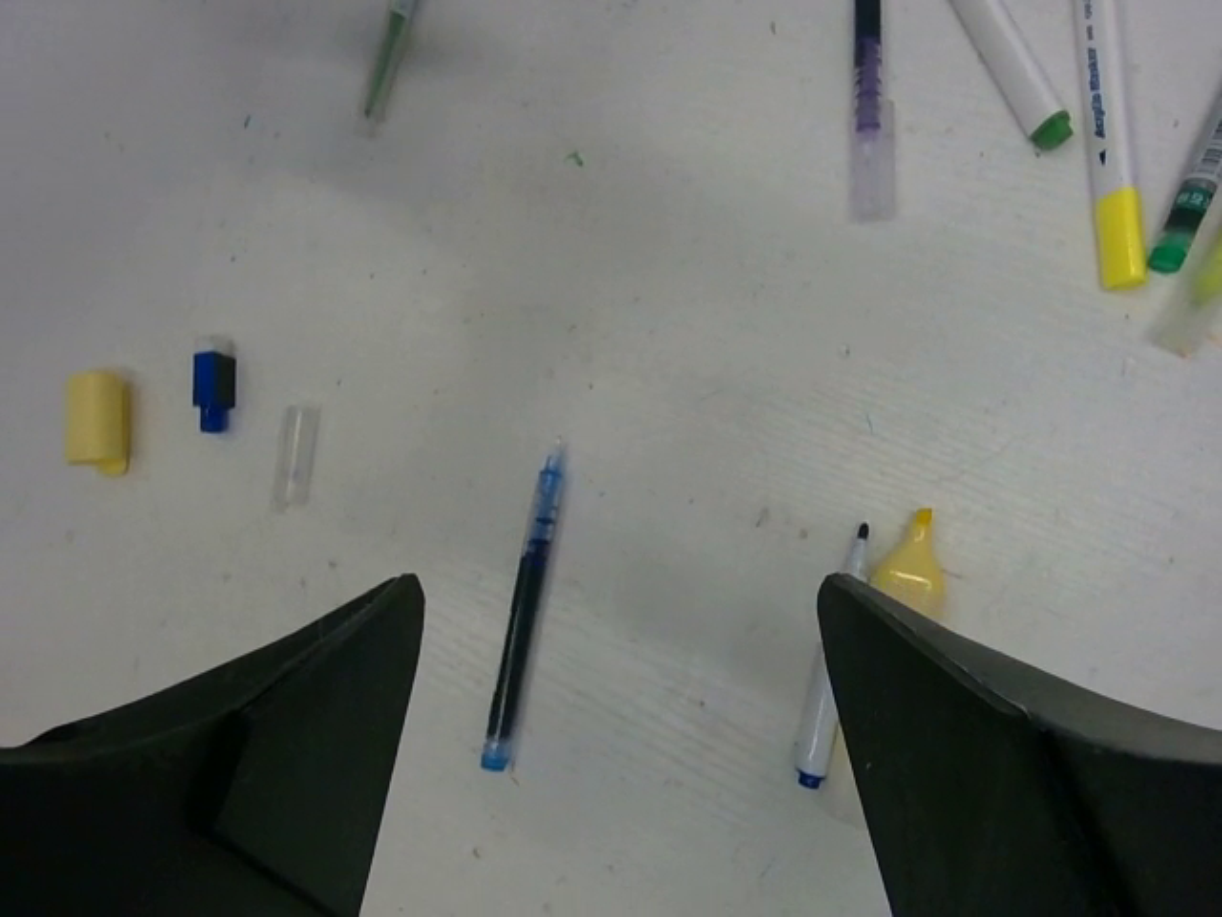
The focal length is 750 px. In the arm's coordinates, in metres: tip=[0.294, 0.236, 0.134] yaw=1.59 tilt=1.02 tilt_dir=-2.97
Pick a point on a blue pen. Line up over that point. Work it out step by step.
Blue pen: pixel (545, 511)
Where the gripper would land: (705, 563)
Gap right in the picture ≈ -0.061 m
Gap up in the picture ≈ 0.019 m
Picture right, in the arm's axes = (cos(yaw), sin(yaw)) = (cos(1.59), sin(1.59)) = (-0.019, 1.000)
Picture up, in the arm's axes = (-sin(yaw), cos(yaw)) = (-1.000, -0.019)
Move = gap right × picture right + gap up × picture up = -0.061 × (-0.019, 1.000) + 0.019 × (-1.000, -0.019) = (-0.018, -0.061) m
New position = tip + move = (0.294, 0.236) + (-0.018, -0.061) = (0.276, 0.175) m
Length of the move = √((-0.018)² + (-0.061)²) = 0.064 m
Lined up already (within 0.02 m)? 0.064 ≥ 0.02, so no
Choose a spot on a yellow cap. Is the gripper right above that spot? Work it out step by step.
Yellow cap: pixel (1117, 211)
Where the gripper would land: (705, 563)
Gap right in the picture ≈ 0.137 m
Gap up in the picture ≈ 0.113 m
Picture right, in the arm's axes = (cos(yaw), sin(yaw)) = (cos(1.59), sin(1.59)) = (-0.019, 1.000)
Picture up, in the arm's axes = (-sin(yaw), cos(yaw)) = (-1.000, -0.019)
Move = gap right × picture right + gap up × picture up = 0.137 × (-0.019, 1.000) + 0.113 × (-1.000, -0.019) = (-0.116, 0.135) m
New position = tip + move = (0.294, 0.236) + (-0.116, 0.135) = (0.178, 0.371) m
Length of the move = √((-0.116)² + 0.135²) = 0.178 m
Lined up (within 0.02 m)? 0.178 ≥ 0.02, so no
